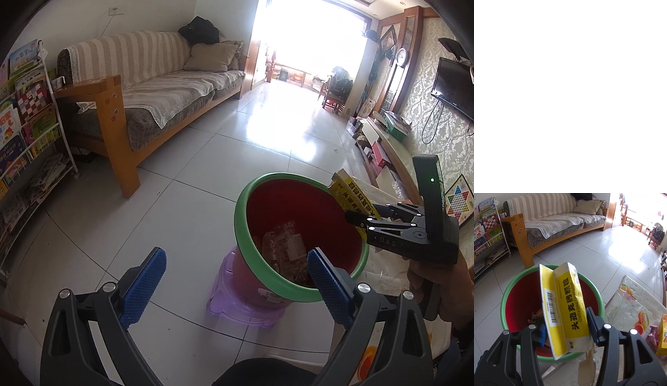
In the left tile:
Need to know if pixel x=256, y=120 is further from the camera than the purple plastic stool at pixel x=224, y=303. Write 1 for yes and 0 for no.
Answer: 1
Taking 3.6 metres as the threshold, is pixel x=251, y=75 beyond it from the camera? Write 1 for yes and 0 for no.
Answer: 0
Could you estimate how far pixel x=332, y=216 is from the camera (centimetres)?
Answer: 35.3 centimetres
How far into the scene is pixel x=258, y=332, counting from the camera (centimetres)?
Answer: 52.4 centimetres
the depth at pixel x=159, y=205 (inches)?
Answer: 32.4 inches
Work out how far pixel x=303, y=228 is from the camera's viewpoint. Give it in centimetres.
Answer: 41.6 centimetres
